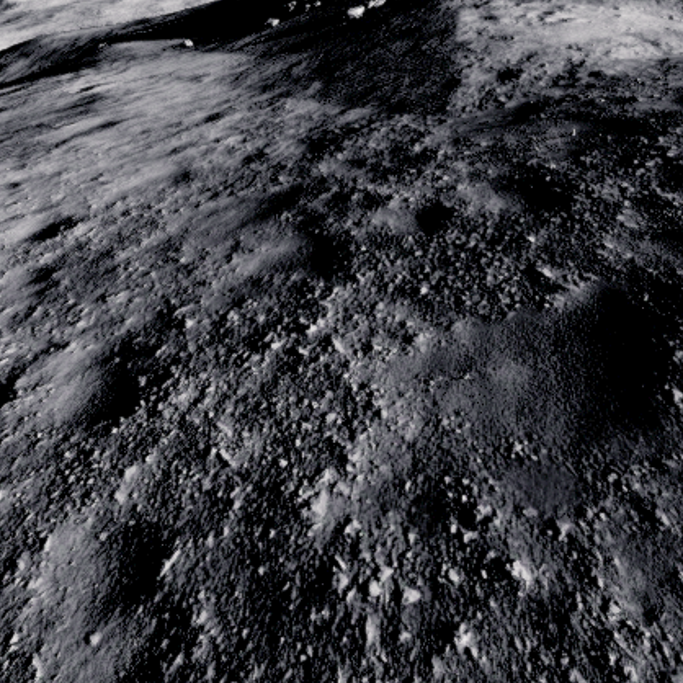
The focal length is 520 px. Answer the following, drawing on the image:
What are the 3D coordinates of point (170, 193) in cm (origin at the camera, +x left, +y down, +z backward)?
(244, -212, -713)

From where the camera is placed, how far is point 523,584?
6.92 feet

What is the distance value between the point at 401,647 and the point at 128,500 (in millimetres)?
1499

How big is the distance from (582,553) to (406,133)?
22.6 feet

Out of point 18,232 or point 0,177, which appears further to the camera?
point 0,177

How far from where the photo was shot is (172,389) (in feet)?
11.1

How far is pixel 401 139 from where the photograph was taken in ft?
24.8

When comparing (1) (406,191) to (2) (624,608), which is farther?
(1) (406,191)

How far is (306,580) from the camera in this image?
2.22 meters

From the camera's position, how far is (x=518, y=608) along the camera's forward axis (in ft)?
6.69

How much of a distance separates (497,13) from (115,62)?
1943cm

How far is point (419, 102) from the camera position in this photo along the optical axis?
9209mm

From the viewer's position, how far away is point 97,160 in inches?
353

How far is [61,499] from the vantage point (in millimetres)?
2706

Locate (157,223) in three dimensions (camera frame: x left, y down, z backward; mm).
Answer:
(2276, -1469, -6172)

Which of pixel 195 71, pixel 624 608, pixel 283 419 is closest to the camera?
pixel 624 608

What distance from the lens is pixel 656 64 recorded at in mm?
8009

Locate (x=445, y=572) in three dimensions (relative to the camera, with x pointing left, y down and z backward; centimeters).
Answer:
(-40, 91, -218)

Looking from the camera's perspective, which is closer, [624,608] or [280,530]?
[624,608]

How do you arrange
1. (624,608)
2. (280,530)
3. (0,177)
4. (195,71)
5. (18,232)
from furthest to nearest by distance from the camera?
(195,71) → (0,177) → (18,232) → (280,530) → (624,608)

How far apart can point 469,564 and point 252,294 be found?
2.76m

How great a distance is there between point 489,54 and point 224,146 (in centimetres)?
601

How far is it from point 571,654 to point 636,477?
33.5 inches
